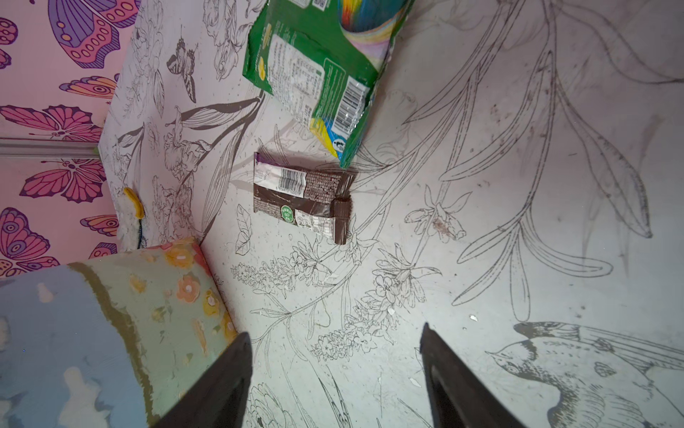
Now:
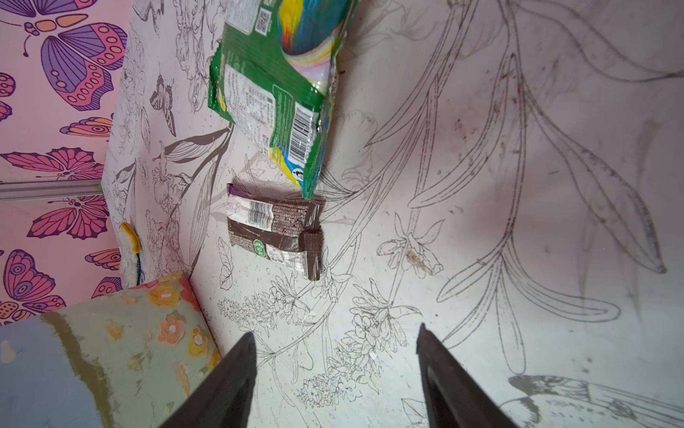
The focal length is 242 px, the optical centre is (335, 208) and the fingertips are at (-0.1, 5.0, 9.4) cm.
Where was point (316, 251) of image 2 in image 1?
[345, 218]
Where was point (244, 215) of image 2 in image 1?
[274, 182]
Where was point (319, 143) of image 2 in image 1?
[366, 116]
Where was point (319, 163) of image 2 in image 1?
[361, 135]
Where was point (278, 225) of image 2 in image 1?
[311, 192]
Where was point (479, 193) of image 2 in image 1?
[506, 170]
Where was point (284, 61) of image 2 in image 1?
[342, 37]
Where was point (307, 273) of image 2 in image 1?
[334, 237]
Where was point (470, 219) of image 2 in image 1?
[496, 192]
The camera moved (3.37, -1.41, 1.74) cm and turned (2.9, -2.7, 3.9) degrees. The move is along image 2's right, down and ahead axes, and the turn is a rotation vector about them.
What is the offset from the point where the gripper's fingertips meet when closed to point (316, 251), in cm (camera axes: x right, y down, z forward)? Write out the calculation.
Same point in image 1: (345, 218)
Lens distortion: small
Corrected for the turn = (345, 218) rotated by (-2.9, 2.7, -3.9) degrees = (358, 229)
Disparity in x = 358 - 316 = 42 px
Pixels from centre = 358 - 335 = 23 px
Depth = (focal length * move right - pixels from centre * move ahead) / disparity = (242 * 3.37 - 23 * 1.74) / 42 = (815.54 - 40.02) / 42 = 775.52 / 42 = 18.5 cm
Right of the camera ≈ -1.5 cm
Down from the camera ≈ 3.1 cm
Offset = (right, down, depth) - fingertips = (-1.5, 3.1, 18.5) - (-0.1, 5.0, 9.4) = (-1.4, -1.9, 9.1) cm
If I closed now, would that point be between the fingertips? no
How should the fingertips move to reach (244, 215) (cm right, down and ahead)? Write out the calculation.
Same point in image 1: (274, 182)
Lens distortion: small
Corrected for the turn = (274, 182) rotated by (-2.9, 2.7, -3.9) degrees = (285, 198)
Disparity in x = 285 - 244 = 41 px
Pixels from centre = 285 - 335 = -50 px
Depth = (focal length * move right - pixels from centre * move ahead) / disparity = (242 * 3.37 - (-50) * 1.74) / 41 = (815.54 - (-87)) / 41 = 902.54 / 41 = 22.0 cm
Right of the camera = (x - centre x) * depth / focal length = (244 - 335) * 22.0 / 242 = -8.3 cm
Down from the camera = (y - centre y) * depth / focal length = (215 - 208) * 22.0 / 242 = 0.6 cm
Offset = (right, down, depth) - fingertips = (-8.3, 0.6, 22.0) - (-0.1, 5.0, 9.4) = (-8.2, -4.4, 12.6) cm
If I closed now, would that point be between the fingertips? no
